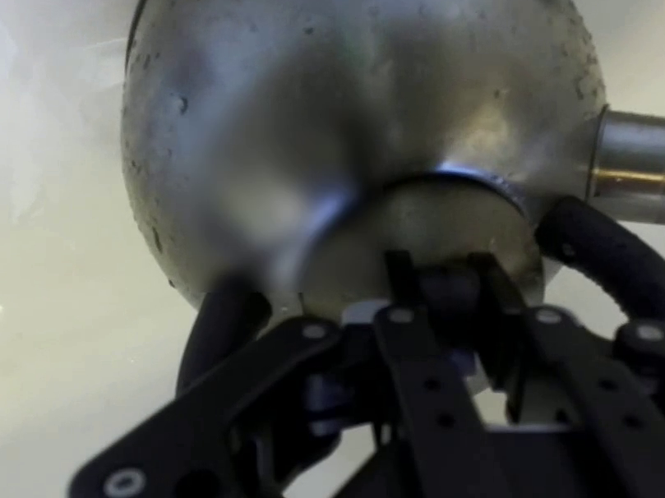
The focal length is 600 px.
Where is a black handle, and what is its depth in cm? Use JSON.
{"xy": [626, 271], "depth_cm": 14.9}
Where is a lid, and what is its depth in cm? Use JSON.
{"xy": [429, 217], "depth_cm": 15.0}
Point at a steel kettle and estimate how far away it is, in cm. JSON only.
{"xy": [363, 82], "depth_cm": 14.7}
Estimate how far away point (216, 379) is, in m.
0.105
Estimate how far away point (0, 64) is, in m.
0.253
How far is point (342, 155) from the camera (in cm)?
15.1
